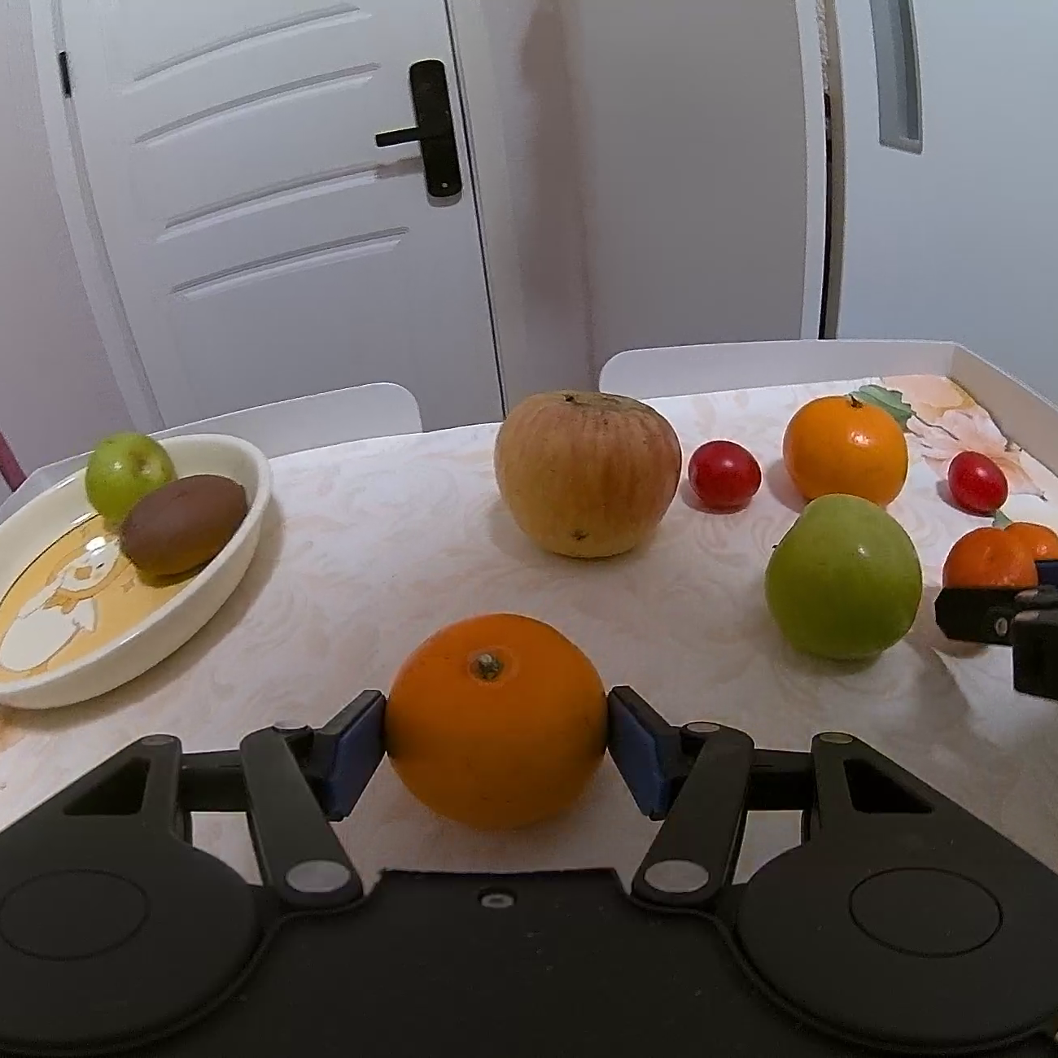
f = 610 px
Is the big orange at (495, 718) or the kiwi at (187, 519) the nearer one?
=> big orange
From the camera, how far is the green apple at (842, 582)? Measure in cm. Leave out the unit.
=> 16.4
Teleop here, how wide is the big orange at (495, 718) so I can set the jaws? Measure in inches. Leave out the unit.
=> 2.0
